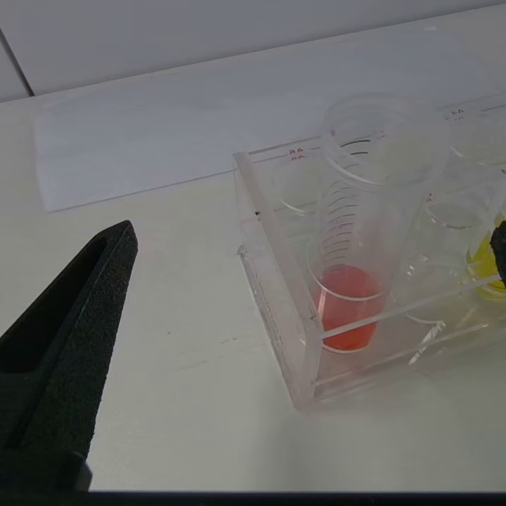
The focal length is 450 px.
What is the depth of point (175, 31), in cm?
31.4
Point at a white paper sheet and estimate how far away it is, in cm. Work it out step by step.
Location: (148, 141)
Edge pixels: (35, 156), (476, 62)
Apparent size = sqrt((476 - 35)^2 + (156 - 62)^2) = 451 px
True size: about 30.7 cm
Depth = focal length * true size / apparent size = 450 * 30.7 / 451 = 30.6 cm
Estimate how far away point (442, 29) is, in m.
0.359
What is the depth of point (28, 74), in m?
0.302
